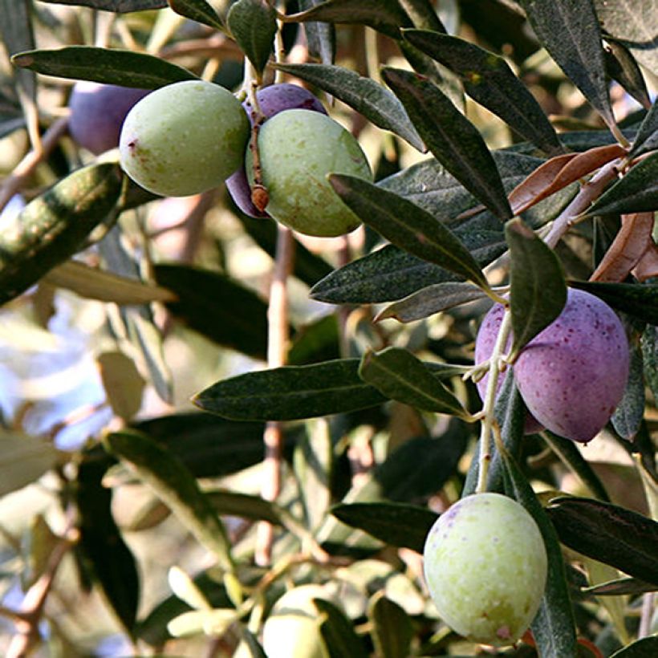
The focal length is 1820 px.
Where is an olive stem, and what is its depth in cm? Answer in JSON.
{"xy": [491, 402], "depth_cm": 27.7}
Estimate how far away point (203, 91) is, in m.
0.285
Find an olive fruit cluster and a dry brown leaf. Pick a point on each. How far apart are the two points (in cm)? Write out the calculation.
Olive fruit cluster: at (222, 150), depth ≈ 28.5 cm
Dry brown leaf: at (560, 175), depth ≈ 30.5 cm
Difference across the image ≈ 5.5 cm
Depth difference = 30.5 - 28.5 = 2.0 cm
Total distance = sqrt(difference across the image^2 + depth difference^2) = sqrt(5.5^2 + 2.0^2) = 5.9 cm
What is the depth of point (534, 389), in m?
0.280
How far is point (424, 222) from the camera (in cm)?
28.1
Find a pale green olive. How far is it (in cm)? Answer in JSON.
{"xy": [486, 568], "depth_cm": 25.0}
